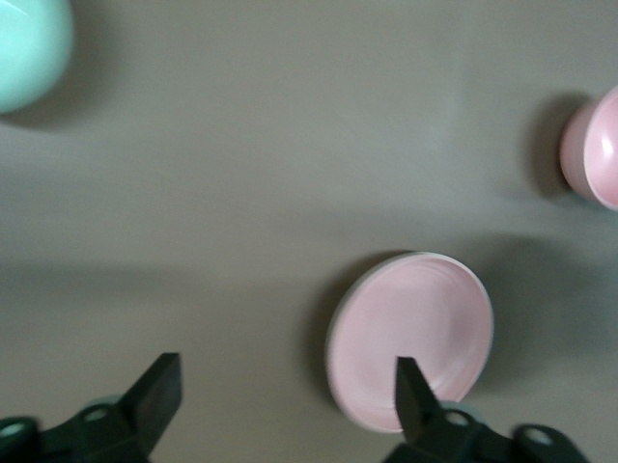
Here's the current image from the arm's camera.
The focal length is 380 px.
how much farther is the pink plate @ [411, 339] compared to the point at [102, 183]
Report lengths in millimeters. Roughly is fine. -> Behind the point at [102, 183], at a greater camera distance, sits the pink plate @ [411, 339], by 94 mm.
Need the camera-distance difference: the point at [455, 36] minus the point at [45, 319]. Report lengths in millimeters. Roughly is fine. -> Relative to the point at [45, 319], the point at [455, 36] is further back by 59 mm.
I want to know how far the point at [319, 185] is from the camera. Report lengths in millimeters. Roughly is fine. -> In camera coordinates, the point at [319, 185] has a depth of 370 mm.
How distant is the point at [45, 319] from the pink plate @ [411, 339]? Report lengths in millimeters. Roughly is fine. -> The Euclidean distance from the pink plate @ [411, 339] to the point at [45, 319] measures 356 mm.
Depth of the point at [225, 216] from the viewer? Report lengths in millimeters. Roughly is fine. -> The point at [225, 216] sits 350 mm from the camera.
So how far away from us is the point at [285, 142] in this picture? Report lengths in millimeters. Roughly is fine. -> The estimated depth of the point at [285, 142] from the camera is 354 mm.
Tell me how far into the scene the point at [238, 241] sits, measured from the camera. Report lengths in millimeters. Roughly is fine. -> The distance between the camera and the point at [238, 241] comes out to 358 mm.
